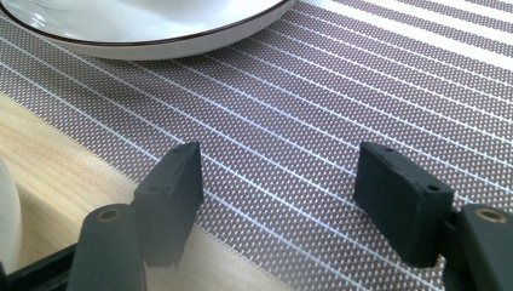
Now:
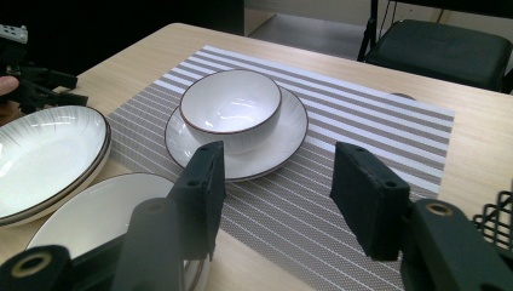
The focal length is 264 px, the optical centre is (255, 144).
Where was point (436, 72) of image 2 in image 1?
out of view
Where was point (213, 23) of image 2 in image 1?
out of view
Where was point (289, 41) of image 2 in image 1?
out of view
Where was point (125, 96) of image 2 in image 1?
out of view
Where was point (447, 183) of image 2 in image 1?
out of view
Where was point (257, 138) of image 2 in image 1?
out of view
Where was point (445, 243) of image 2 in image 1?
on the gripper
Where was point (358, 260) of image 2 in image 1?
hidden
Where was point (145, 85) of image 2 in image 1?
out of view
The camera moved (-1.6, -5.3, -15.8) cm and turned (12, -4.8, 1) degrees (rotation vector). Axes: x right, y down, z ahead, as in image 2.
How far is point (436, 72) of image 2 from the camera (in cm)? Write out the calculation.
Same point in image 1: out of view, so can't triangulate
Depth ≈ 80.2 cm
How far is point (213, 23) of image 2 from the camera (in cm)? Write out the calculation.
Same point in image 1: out of view, so can't triangulate
Depth ≈ 152.4 cm
